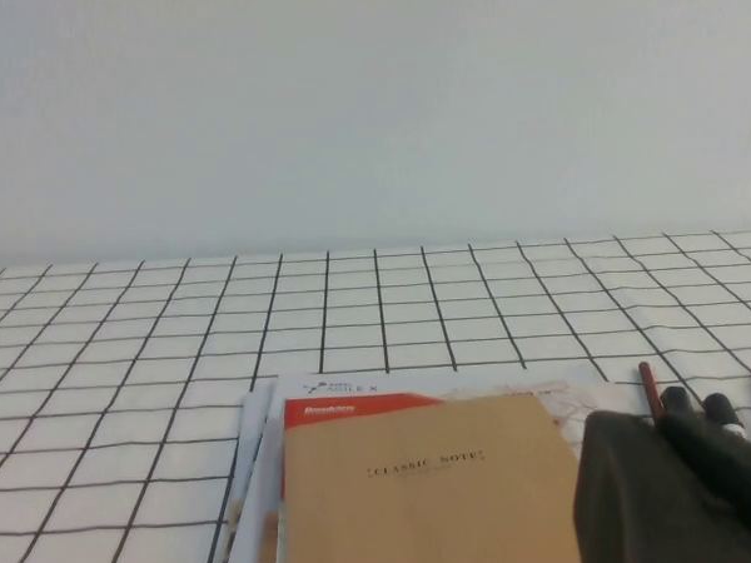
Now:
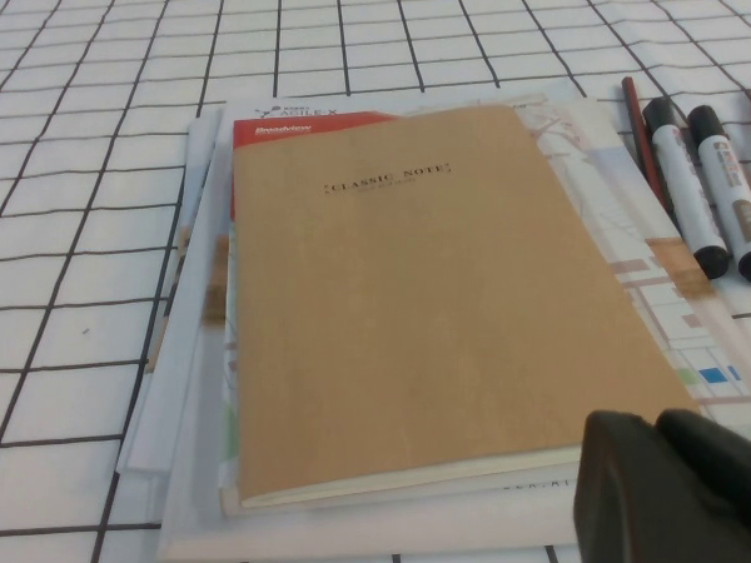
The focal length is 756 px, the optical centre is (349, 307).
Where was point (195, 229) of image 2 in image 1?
[246, 504]
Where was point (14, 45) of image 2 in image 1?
[90, 319]
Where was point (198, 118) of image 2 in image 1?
[252, 391]
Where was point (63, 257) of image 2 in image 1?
[121, 529]
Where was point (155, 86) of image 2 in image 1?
[215, 360]
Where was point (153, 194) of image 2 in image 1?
[208, 466]
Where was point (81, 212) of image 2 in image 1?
[141, 483]
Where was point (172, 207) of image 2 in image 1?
[224, 479]
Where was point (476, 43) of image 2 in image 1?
[502, 324]
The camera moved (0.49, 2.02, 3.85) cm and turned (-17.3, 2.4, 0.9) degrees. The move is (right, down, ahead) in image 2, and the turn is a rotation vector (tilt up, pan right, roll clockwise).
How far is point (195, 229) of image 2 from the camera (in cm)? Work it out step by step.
Match in image 1: (246, 504)
Lens distortion: small
Without the rotation = (246, 504) rotated by (17.3, -2.4, -0.9) degrees = (218, 274)
Parallax in y = 274 - 229 = 45 px
Pixels from centre = 274 - 307 = -33 px
Depth = (focal length × move down - pixels from centre × move ahead) / parallax = (756 × 2.02 - (-33) × 3.85) / 45 = (1527.12 - (-127.05)) / 45 = 1654.17 / 45 = 36.8 cm
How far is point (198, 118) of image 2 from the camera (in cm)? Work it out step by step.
Match in image 1: (252, 391)
Lens distortion: small
Without the rotation = (252, 391) rotated by (17.3, -2.4, -0.9) degrees = (218, 162)
Parallax in y = 162 - 118 = 44 px
Pixels from centre = 162 - 307 = -145 px
Depth = (focal length × move down - pixels from centre × move ahead) / parallax = (756 × 2.02 - (-145) × 3.85) / 44 = (1527.12 - (-558.25)) / 44 = 2085.37 / 44 = 47.4 cm
